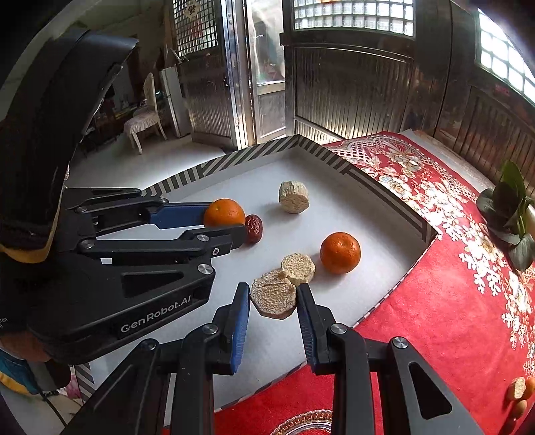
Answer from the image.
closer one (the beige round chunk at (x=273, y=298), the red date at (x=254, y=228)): beige round chunk
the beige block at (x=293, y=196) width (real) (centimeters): 2.9
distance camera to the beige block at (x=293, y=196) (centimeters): 19.3
